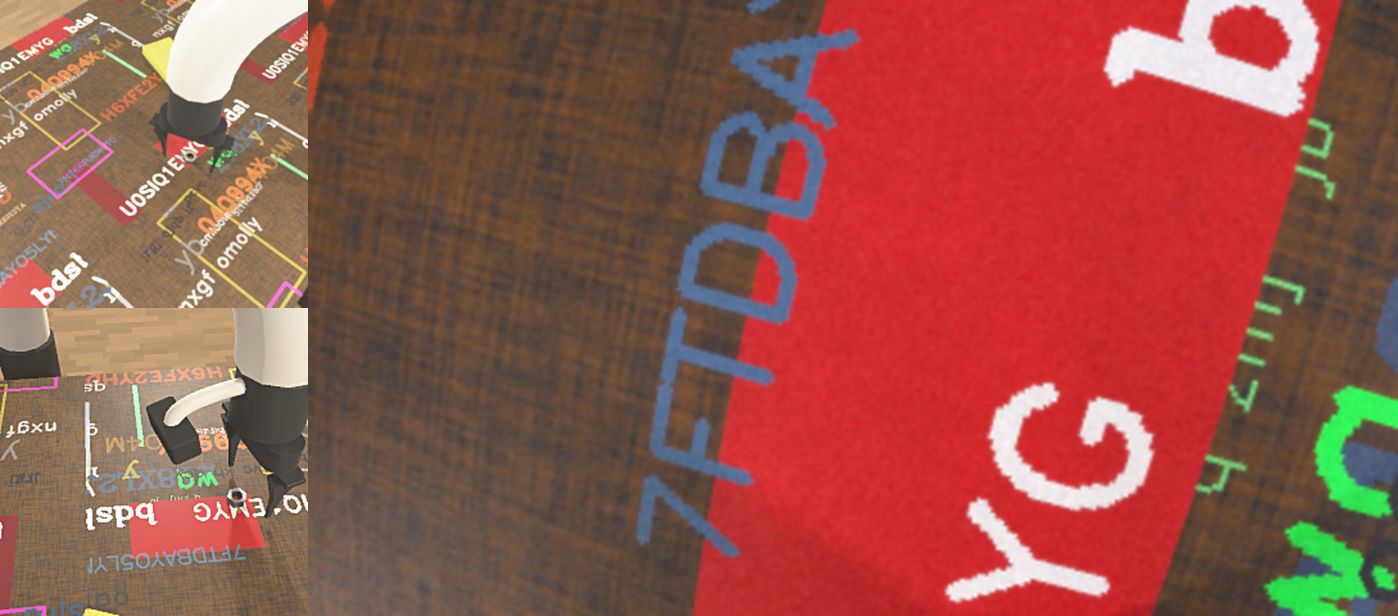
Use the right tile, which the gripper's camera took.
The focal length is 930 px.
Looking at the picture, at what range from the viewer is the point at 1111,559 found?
130 millimetres

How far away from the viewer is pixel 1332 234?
11.7 cm

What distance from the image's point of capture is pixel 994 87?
0.125m

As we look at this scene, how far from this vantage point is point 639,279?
5.52 inches

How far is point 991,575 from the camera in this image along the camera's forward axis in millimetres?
134
